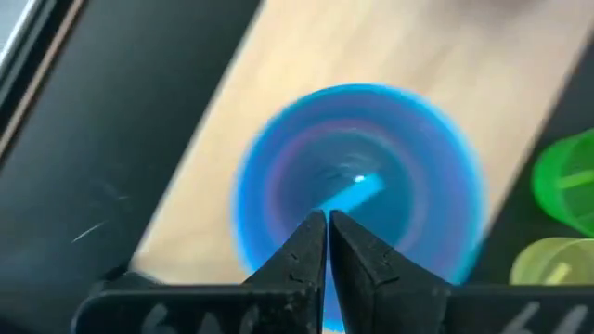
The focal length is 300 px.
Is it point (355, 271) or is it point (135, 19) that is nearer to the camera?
point (355, 271)

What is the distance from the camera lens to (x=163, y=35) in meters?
0.329

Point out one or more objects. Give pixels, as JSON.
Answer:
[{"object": "cyan bowl", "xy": [408, 158]}]

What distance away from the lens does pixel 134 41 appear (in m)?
0.329

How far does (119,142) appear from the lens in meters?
0.331

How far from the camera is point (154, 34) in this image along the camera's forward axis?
0.329 meters

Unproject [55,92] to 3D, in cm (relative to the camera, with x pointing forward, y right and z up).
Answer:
(33.0, -27.1, 8.6)

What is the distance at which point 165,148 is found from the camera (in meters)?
0.331

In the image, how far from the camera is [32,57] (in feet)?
1.059

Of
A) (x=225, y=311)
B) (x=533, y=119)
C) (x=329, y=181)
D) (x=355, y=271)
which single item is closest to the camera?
(x=225, y=311)

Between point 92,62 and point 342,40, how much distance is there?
0.295m

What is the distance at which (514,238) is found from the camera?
1.129 ft

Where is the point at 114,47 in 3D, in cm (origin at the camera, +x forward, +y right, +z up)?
(32.9, -20.5, 13.5)

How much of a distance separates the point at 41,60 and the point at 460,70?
415 mm

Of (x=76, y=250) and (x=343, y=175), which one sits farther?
(x=76, y=250)

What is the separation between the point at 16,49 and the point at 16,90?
43mm

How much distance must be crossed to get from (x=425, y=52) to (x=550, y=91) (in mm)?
88

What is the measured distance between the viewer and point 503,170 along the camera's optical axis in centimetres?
19.6
